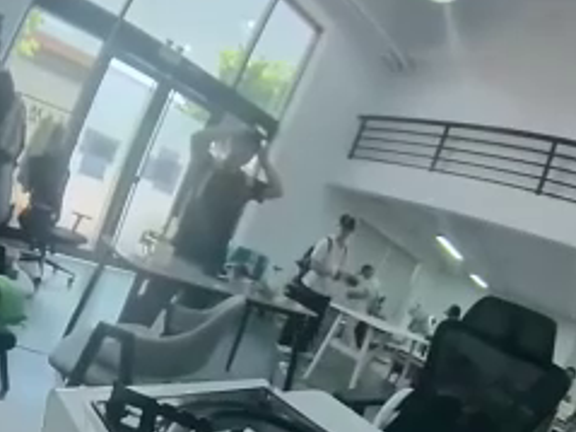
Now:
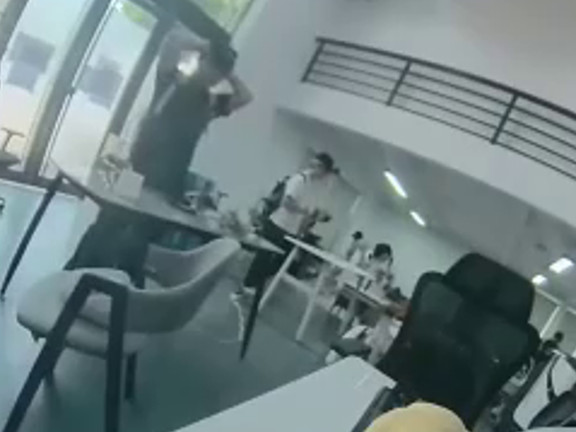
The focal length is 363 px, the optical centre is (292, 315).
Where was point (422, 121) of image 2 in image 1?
[466, 182]
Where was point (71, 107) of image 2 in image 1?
[136, 194]
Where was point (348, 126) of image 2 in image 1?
[395, 195]
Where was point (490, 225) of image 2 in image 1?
[552, 280]
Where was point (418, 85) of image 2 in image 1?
[458, 148]
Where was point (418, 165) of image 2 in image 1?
[470, 226]
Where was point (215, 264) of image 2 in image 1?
[219, 315]
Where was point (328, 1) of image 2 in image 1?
[367, 80]
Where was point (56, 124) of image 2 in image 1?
[124, 209]
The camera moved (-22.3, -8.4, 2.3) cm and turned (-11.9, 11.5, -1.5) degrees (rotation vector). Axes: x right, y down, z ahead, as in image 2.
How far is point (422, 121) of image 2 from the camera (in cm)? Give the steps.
Same point in image 1: (466, 182)
Lens distortion: too large to triangulate
Depth ≈ 421.5 cm
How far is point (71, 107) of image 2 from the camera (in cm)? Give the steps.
Same point in image 1: (136, 194)
Lens distortion: too large to triangulate
Depth ≈ 325.0 cm
